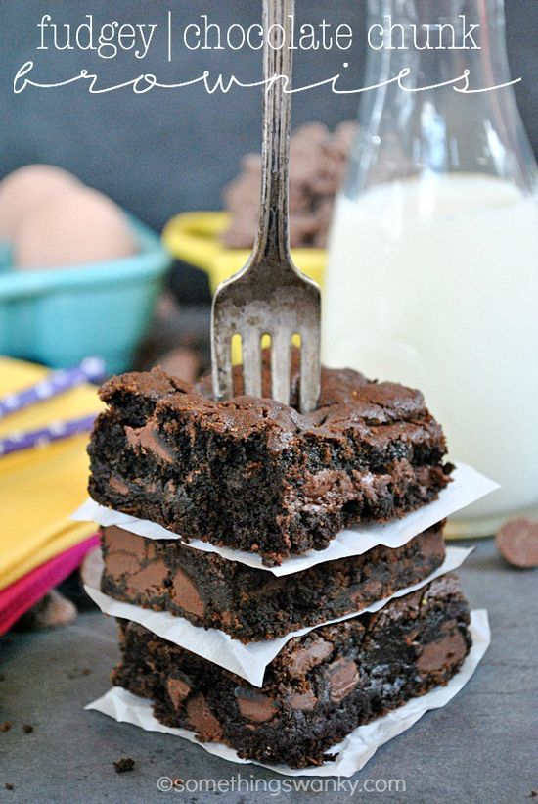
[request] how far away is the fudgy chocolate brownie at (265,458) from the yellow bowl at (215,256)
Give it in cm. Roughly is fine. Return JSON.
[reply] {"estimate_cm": 23}
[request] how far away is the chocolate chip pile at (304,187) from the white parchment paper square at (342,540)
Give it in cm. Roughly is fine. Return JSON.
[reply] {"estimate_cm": 23}
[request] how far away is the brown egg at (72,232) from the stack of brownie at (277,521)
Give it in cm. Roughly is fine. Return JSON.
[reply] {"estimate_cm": 29}
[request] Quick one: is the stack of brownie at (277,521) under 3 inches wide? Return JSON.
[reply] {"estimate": false}
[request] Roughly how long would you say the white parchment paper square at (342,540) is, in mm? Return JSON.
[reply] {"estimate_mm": 108}
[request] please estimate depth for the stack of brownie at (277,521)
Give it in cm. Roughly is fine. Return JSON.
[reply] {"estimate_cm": 39}
